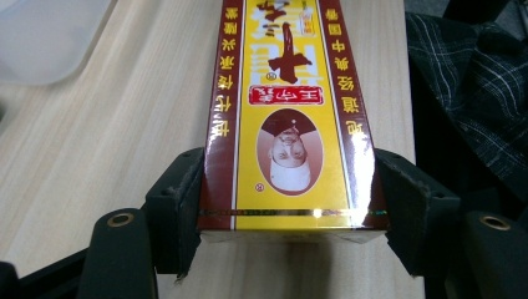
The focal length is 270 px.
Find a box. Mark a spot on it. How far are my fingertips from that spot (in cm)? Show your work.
Where the fingertips would meet: at (287, 167), depth ≈ 11.4 cm
Box: at (290, 182), depth ≈ 7.9 cm
Ahead = object depth − fingertip depth = 7.9 − 11.4 = -3.5 cm
Right of the fingertips ≈ -0.2 cm
Down from the fingertips ≈ 0.2 cm
Distance = √(ahead² + right² + down²) = √((-3.5)² + (-0.2)² + 0.2²) = 3.5 cm
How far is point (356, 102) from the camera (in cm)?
9.3
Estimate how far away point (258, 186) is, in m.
0.08
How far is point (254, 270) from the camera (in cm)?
12.1
